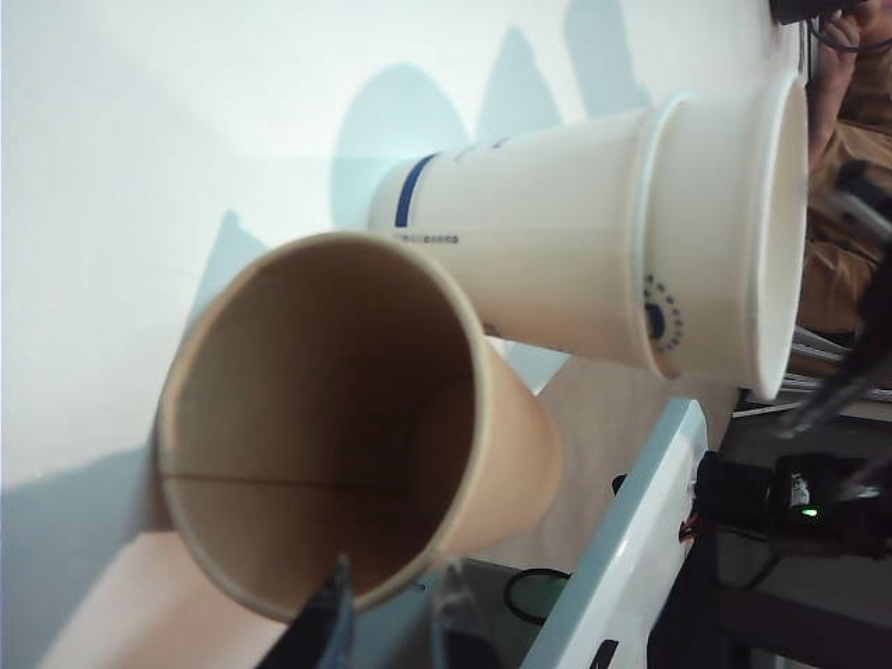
Q: How far to go forward till I'm level with the brown cup at [335, 434], in millimetres?
A: ~76 millimetres
Q: With respect to the gripper, is the brown cup at [335, 434] located on the left or on the right?
A: Left
